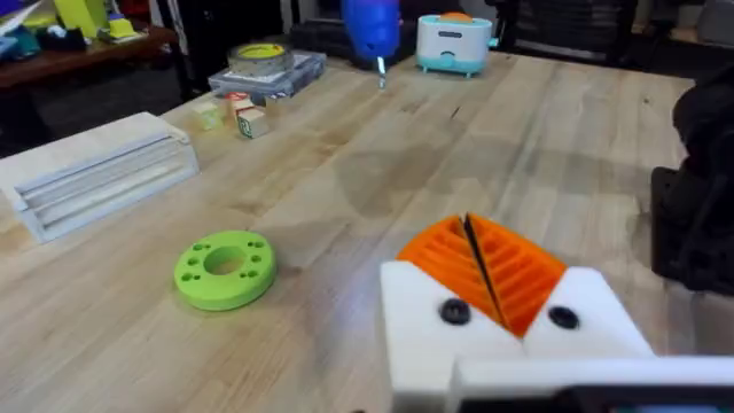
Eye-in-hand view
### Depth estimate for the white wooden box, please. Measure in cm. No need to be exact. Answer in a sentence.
Seen from the camera, the white wooden box lies at a depth of 45 cm.

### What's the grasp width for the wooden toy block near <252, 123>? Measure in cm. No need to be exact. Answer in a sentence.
From the image, the width of the wooden toy block near <252, 123> is estimated at 4 cm.

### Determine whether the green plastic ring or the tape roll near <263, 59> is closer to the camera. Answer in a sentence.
When the green plastic ring and the tape roll near <263, 59> are compared by distance to the camera, the closer is the green plastic ring.

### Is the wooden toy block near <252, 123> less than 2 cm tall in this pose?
No.

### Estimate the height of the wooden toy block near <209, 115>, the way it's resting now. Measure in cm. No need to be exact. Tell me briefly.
The wooden toy block near <209, 115> stands 3 cm high.

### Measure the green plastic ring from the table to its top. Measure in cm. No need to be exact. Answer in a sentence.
As it sits, the green plastic ring is 2 cm tall.

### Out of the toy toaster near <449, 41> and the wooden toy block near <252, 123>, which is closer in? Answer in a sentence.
Checking the toy toaster near <449, 41> against the wooden toy block near <252, 123>, the one with less depth is the wooden toy block.

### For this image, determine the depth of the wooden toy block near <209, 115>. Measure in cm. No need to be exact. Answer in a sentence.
The z-distance from the camera to the wooden toy block near <209, 115> is 62 cm.

